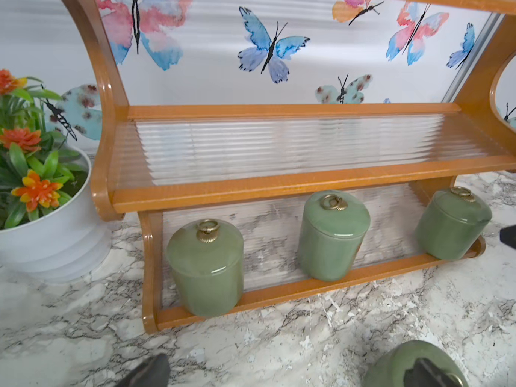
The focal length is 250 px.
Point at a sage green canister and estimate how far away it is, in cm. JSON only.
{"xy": [455, 216], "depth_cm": 33.0}
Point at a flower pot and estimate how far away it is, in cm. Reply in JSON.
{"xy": [54, 248], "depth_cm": 25.5}
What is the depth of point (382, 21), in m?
0.524
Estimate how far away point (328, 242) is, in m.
0.286
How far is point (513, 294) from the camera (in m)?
0.398
